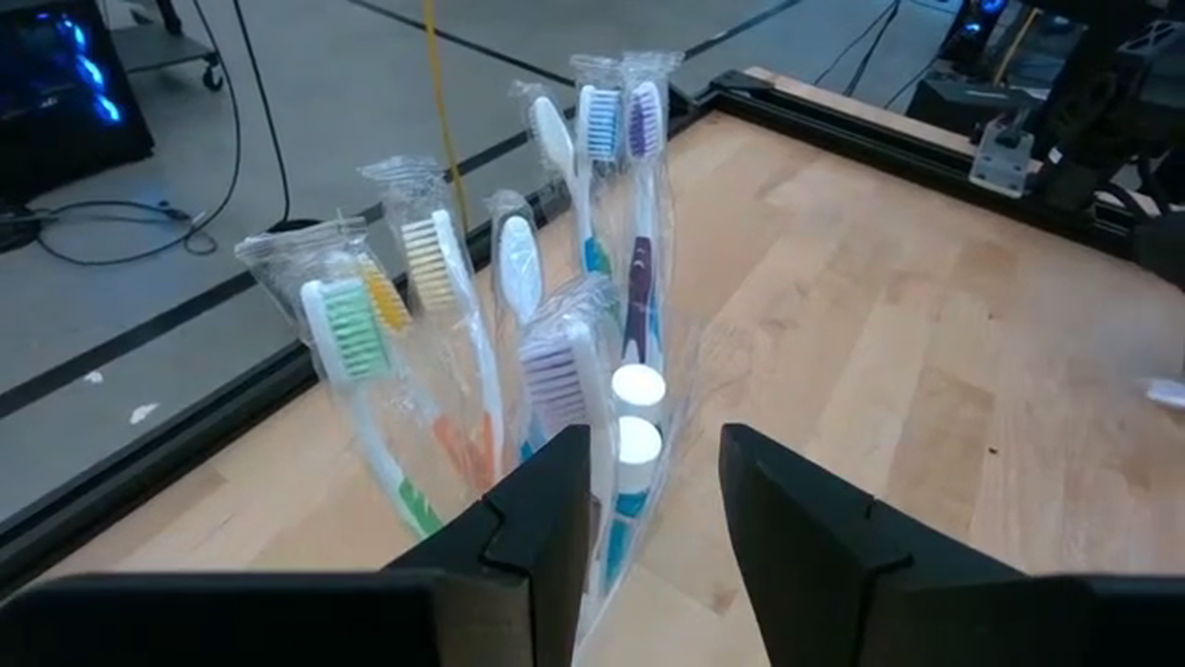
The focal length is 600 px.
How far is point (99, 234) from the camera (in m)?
1.703
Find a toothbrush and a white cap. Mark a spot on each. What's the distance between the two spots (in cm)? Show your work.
Toothbrush: pixel (343, 323), depth ≈ 14.4 cm
White cap: pixel (639, 441), depth ≈ 22.1 cm
Difference in the image plane ≈ 8.7 cm
Depth difference = 22.1 - 14.4 = 7.7 cm
Distance = sqrt(difference in the image plane^2 + depth difference^2) = sqrt(8.7^2 + 7.7^2) = 11.6 cm
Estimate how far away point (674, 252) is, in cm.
48.0
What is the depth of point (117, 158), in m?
1.956
